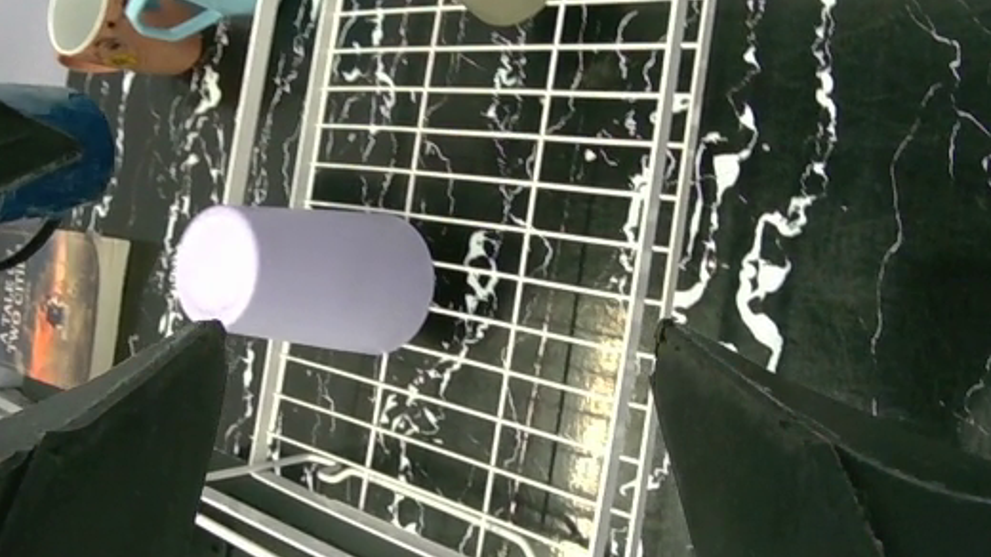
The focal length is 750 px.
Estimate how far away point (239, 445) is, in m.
0.582
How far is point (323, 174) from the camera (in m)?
0.565
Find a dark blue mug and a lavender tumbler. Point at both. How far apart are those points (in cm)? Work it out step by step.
Dark blue mug: at (42, 199), depth ≈ 46.1 cm
Lavender tumbler: at (323, 279), depth ≈ 37.5 cm
Gap in the image plane ≈ 19.4 cm
Depth gap = 46.1 − 37.5 = 8.6 cm
Straight-line distance = √(gap in the image plane² + depth gap²) = √(19.4² + 8.6²) = 21.2 cm
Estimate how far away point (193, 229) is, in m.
0.371
